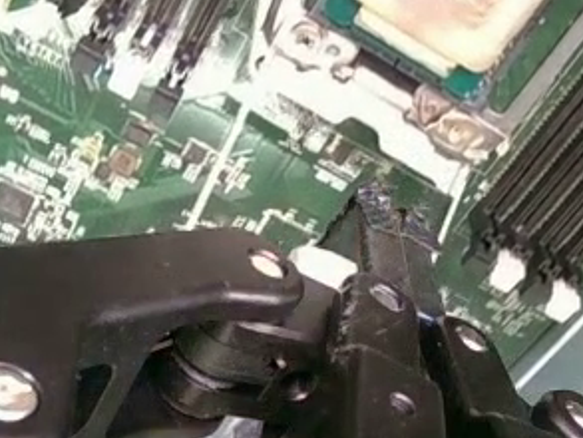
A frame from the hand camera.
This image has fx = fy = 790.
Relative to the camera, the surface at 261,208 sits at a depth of 23.2 centimeters.
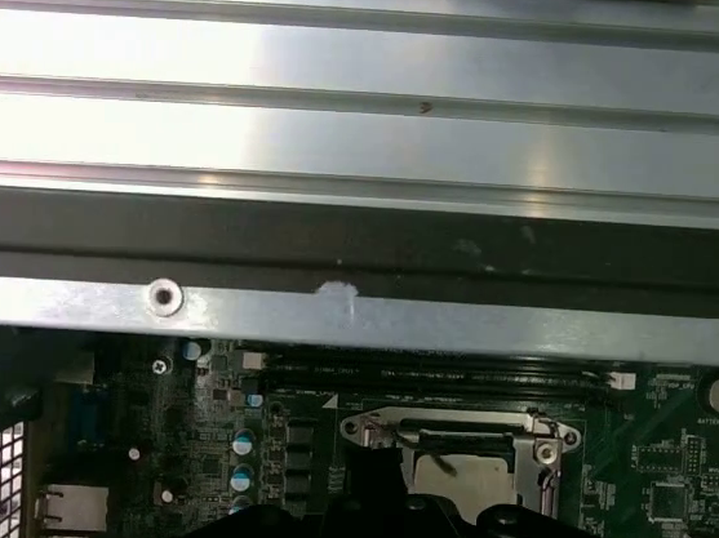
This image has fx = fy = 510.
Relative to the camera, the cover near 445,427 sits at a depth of 21.6 centimeters.
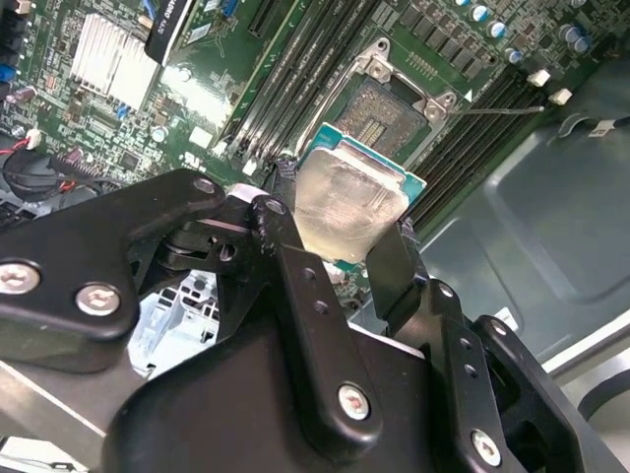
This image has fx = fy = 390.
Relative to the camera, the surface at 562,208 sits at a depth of 21.9 centimeters.
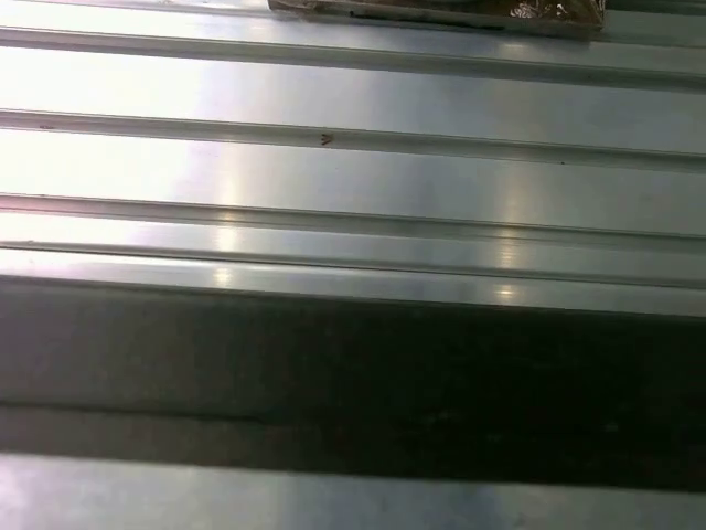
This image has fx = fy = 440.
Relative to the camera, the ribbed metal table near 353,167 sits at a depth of 20.8 centimeters.
